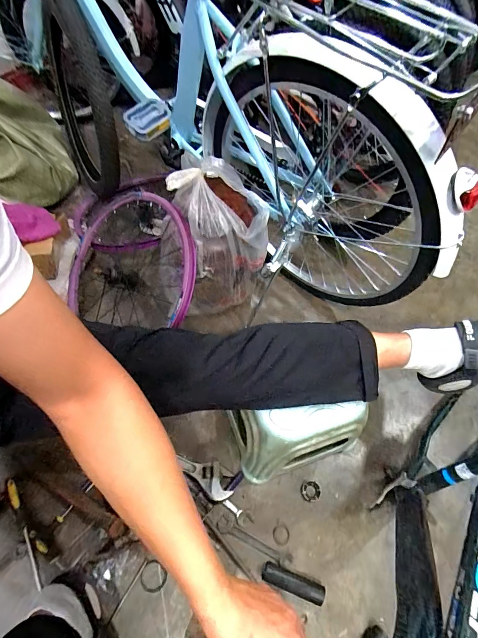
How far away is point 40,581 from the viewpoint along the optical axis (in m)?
0.627

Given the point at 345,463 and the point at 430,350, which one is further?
the point at 345,463

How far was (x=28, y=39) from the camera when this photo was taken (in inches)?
39.74

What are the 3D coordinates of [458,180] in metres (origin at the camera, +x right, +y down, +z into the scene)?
(0.312, -0.197, 0.482)

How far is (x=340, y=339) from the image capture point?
1.895 feet

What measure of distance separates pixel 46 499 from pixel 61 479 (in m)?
0.066

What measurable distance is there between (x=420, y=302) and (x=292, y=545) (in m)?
0.742

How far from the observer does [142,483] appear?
333 mm

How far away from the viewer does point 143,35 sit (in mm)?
1278

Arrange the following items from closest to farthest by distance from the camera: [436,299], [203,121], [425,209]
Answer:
1. [425,209]
2. [203,121]
3. [436,299]

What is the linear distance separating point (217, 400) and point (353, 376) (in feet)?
0.794

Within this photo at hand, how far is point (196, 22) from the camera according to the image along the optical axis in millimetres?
617

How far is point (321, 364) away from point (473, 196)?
1.096 feet

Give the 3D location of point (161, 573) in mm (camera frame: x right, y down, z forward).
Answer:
(-148, 486, 648)

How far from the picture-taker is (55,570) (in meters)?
0.641

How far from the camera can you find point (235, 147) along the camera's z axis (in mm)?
806

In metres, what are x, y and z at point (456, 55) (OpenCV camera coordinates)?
(0.278, -0.337, 0.434)

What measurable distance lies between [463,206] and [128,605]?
2.901 feet

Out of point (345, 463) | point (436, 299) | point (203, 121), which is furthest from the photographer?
point (436, 299)

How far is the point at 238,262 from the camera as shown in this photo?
2.507 feet

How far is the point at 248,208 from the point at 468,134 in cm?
149.0

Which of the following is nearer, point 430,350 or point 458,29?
point 458,29

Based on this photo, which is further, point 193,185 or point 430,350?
point 193,185
